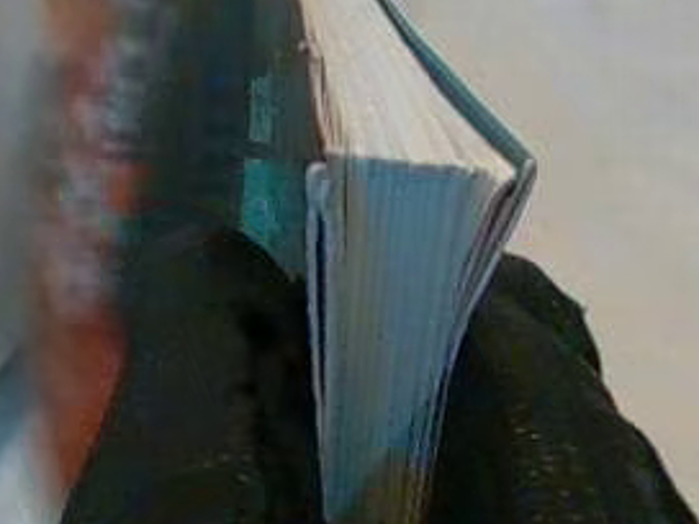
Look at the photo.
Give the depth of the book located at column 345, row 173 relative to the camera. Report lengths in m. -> 0.065 m
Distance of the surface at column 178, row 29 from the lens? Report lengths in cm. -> 15.0 cm
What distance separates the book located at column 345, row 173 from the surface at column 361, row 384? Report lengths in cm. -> 1.4 cm
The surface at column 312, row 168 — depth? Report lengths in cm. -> 6.8 cm
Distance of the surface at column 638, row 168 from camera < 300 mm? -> No
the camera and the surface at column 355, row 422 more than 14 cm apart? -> No
